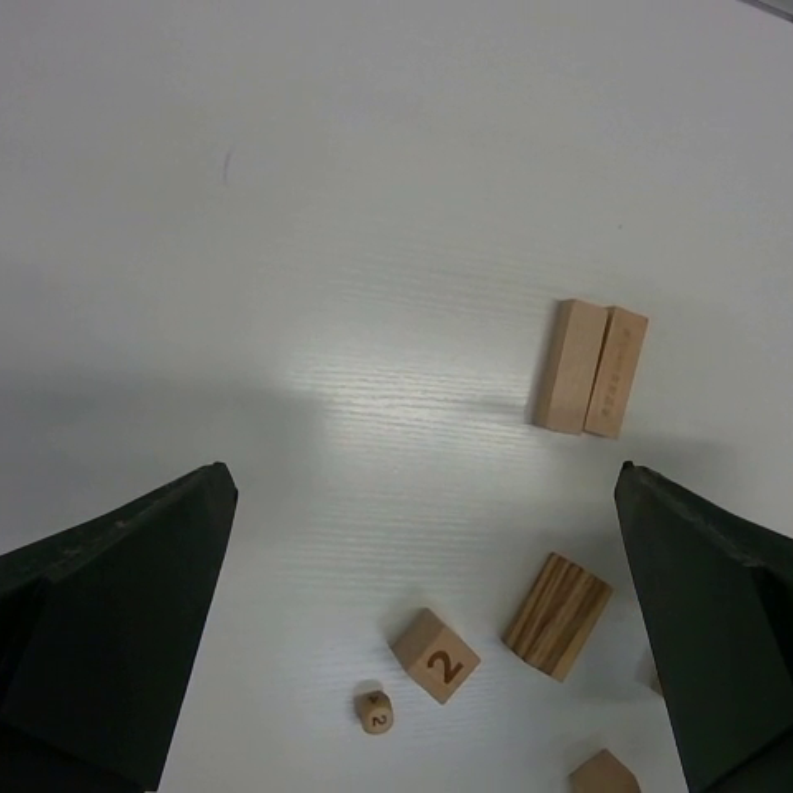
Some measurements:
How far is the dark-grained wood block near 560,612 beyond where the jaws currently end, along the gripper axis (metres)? 0.056
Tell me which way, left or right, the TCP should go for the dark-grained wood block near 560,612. right
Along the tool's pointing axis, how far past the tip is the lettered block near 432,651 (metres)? 0.030
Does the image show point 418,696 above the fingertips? no
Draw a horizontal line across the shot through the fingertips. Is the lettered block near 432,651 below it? yes
